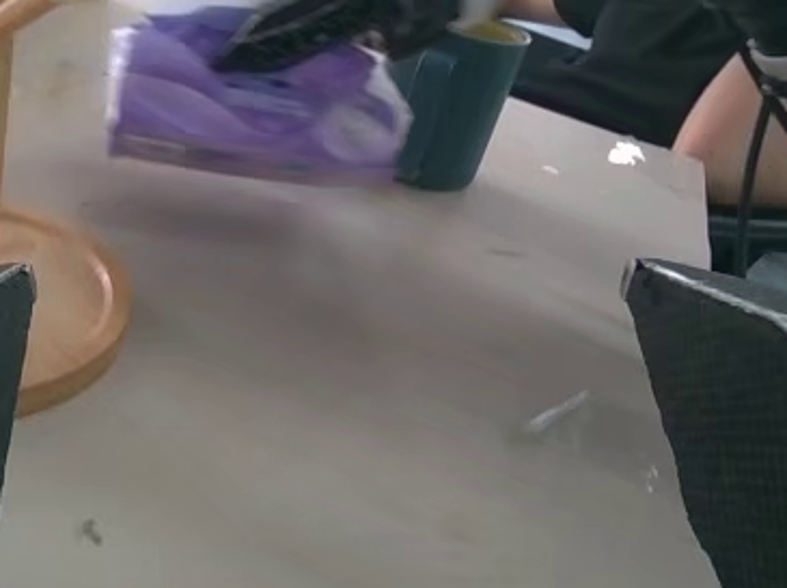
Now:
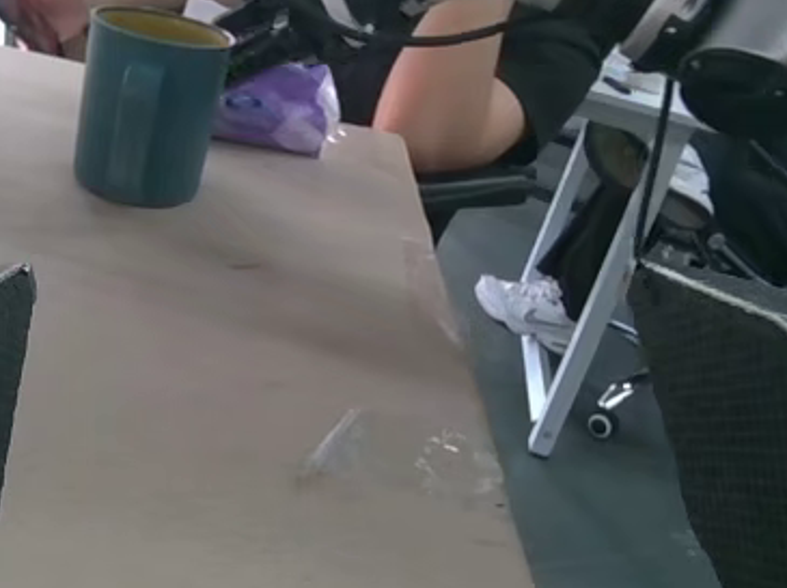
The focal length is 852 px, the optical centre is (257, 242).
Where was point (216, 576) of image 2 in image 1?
[421, 490]
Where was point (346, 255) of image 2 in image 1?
[611, 261]
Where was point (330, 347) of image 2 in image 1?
[575, 337]
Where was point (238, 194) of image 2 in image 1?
[515, 191]
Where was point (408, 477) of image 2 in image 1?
[626, 463]
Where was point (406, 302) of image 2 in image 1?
hidden
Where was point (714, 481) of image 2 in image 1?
on the gripper
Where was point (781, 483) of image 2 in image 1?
on the gripper
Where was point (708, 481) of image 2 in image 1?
on the gripper
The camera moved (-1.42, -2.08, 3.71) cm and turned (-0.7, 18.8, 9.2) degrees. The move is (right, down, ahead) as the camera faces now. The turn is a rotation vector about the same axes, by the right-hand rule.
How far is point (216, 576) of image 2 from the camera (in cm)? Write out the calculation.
In image 1: (421, 490)
Lens distortion: small
With the camera's turn undone = (421, 490) rotated by (0.7, -18.8, -9.2) degrees = (176, 468)
Shift in y = 468 - 576 = -108 px
Pixels from centre = 468 - 242 = 226 px
Depth = (focal length · move down - pixels from centre · move ahead) / shift = (852 · (-2.08) - 226 · 3.71) / (-108) = (-1772.16 - 838.46) / (-108) = -2610.62 / (-108) = 24.2 cm
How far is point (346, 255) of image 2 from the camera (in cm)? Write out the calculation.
In image 1: (611, 261)
Lens distortion: small
With the camera's turn undone = (611, 261) rotated by (0.7, -18.8, -9.2) degrees = (312, 218)
Shift in y = 218 - 255 = -37 px
Pixels from centre = 218 - 242 = -24 px
Depth = (focal length · move down - pixels from centre · move ahead) / shift = (852 · (-2.08) - (-24) · 3.71) / (-37) = (-1772.16 - (-89.04)) / (-37) = -1683.12 / (-37) = 45.5 cm
